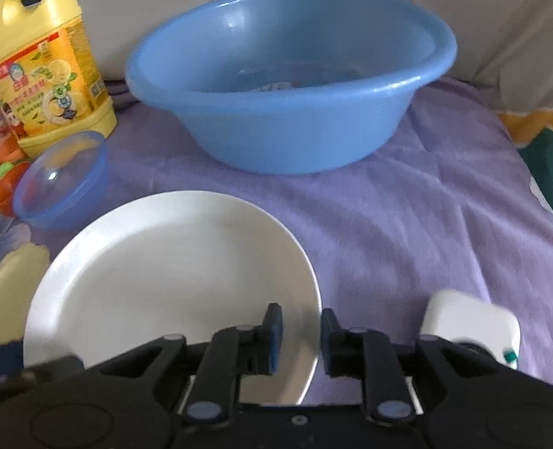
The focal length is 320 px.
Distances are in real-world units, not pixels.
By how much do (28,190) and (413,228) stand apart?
324 millimetres

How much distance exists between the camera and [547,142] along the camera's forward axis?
11.13 inches

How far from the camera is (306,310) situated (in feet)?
0.473

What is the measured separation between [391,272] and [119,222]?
0.561ft

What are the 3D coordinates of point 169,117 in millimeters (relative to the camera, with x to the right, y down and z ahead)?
(-118, -117, 327)

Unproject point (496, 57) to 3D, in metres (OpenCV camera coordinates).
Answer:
(0.255, -0.203, 0.280)

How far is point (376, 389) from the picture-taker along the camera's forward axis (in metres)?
0.060

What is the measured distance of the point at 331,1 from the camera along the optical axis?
283 mm

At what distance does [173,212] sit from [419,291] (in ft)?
0.508

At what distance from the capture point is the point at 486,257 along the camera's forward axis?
0.566ft

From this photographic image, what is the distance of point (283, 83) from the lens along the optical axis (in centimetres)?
32.1

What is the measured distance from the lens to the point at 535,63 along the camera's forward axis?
0.255 metres

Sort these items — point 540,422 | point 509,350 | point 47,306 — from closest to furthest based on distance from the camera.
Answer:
point 540,422
point 509,350
point 47,306

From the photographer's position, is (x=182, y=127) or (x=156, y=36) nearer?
(x=156, y=36)

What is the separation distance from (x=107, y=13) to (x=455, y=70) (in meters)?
0.452

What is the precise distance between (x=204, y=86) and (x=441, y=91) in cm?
25.1

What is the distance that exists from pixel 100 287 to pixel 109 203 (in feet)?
0.327

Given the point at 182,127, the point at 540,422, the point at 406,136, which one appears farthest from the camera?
the point at 182,127

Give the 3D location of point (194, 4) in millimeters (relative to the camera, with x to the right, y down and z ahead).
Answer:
(-104, -270, 323)

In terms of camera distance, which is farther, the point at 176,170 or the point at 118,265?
the point at 176,170

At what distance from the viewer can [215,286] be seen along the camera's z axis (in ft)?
0.562

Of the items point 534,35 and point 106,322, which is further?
point 534,35

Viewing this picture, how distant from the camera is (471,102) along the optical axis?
282 millimetres
